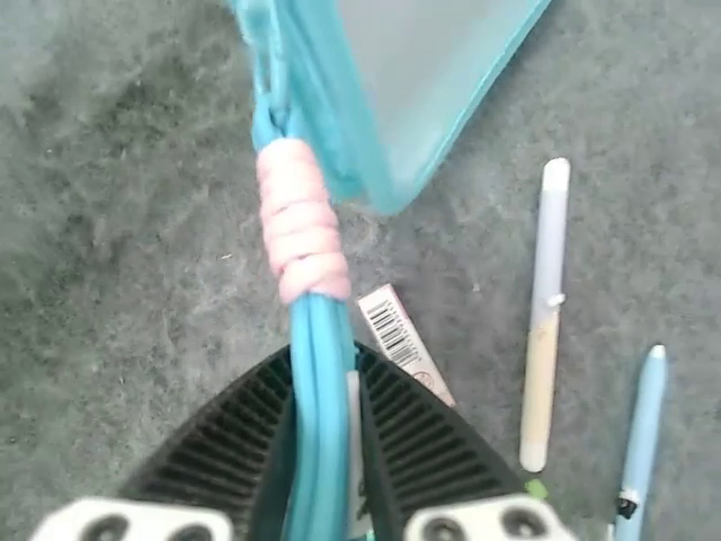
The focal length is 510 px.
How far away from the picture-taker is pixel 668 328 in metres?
0.255

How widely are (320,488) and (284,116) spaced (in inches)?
3.36

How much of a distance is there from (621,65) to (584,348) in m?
0.145

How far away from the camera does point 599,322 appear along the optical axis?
248mm

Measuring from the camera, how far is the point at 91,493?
20.0 centimetres

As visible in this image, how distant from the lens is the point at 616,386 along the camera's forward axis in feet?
0.811

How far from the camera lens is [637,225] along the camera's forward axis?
0.255 meters

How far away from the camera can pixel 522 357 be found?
240 millimetres

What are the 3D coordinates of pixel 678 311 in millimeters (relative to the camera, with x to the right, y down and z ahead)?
(155, 20, 257)

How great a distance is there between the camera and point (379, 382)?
0.114 meters

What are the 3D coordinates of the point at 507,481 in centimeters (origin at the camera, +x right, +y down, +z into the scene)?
(2.3, 3.5, 8.5)

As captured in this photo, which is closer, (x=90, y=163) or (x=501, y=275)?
(x=90, y=163)

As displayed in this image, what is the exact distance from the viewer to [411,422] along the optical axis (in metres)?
0.102

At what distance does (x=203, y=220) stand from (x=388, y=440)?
0.483ft

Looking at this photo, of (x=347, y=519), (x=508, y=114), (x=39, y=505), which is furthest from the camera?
(x=508, y=114)

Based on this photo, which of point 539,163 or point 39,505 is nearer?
point 39,505

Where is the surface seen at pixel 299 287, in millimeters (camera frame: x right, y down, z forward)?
(-16, 4, 114)

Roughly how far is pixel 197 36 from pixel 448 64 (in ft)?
0.359

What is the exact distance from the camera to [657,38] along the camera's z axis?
26.6cm

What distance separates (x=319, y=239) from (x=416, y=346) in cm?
10.9

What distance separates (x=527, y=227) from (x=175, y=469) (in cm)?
19.8

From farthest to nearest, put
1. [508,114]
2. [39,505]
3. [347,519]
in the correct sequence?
1. [508,114]
2. [39,505]
3. [347,519]

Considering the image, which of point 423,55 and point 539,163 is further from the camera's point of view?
point 539,163
